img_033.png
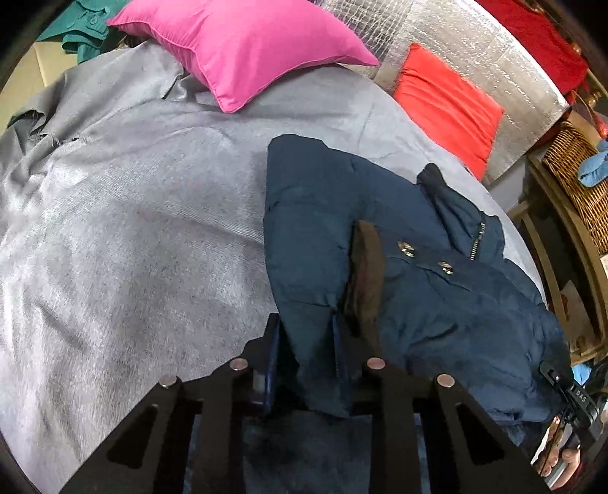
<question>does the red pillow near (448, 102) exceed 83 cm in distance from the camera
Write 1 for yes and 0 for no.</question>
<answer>0</answer>
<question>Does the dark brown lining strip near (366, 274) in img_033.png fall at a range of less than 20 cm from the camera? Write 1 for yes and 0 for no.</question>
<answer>1</answer>
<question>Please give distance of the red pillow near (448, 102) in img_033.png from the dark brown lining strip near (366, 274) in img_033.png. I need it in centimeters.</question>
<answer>71.3 cm</answer>
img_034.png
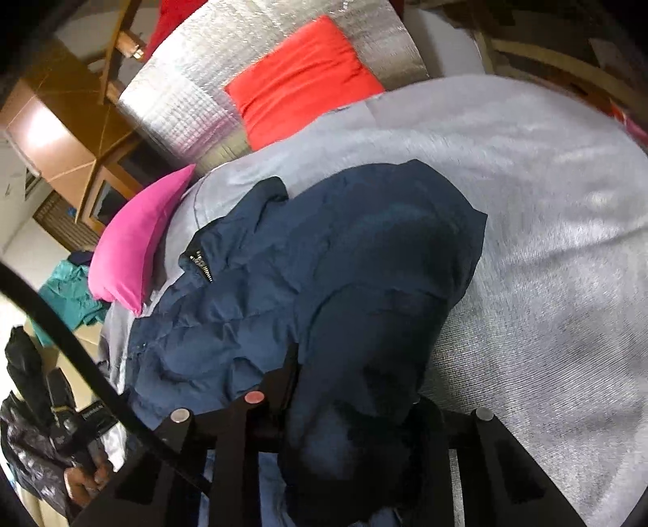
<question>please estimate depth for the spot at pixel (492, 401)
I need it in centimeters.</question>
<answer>9.7 cm</answer>
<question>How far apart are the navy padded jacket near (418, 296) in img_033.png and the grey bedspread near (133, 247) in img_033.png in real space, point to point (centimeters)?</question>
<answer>20.7 cm</answer>
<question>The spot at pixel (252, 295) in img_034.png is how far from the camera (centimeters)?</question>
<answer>16.9 cm</answer>
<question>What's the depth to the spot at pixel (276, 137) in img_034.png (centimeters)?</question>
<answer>54.7 cm</answer>
